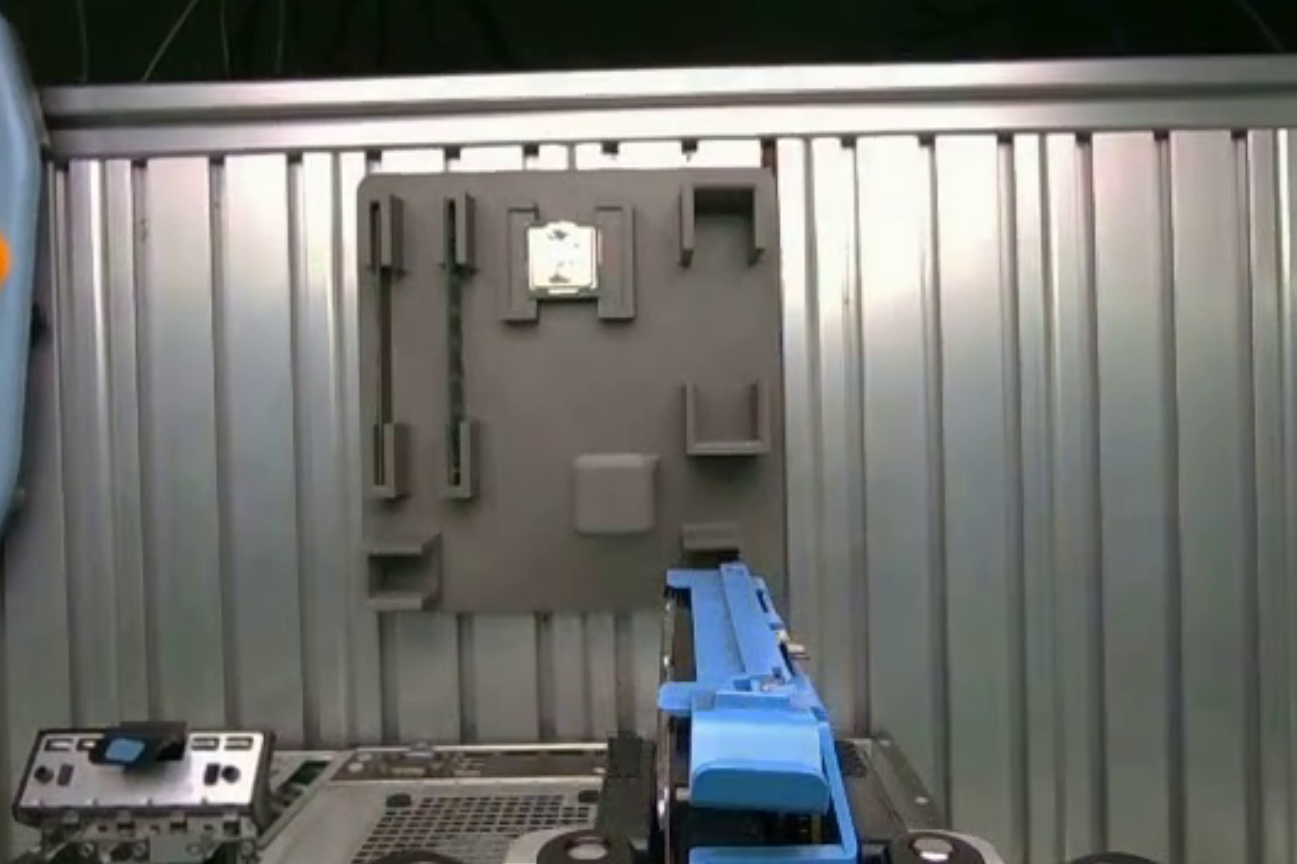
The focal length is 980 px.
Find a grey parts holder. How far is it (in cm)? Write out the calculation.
Pixel: (569, 333)
Opposite edges: (567, 174), (576, 609)
Apparent span = √((576 − 567)² + (609 − 174)²) = 435 px
Physical span ≈ 21.5 cm
Depth = focal length × physical span ÷ apparent span = 980 × 21.5 ÷ 435 = 48.4 cm
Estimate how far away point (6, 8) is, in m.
1.339
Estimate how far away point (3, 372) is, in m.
0.454
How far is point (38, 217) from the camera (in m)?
0.484
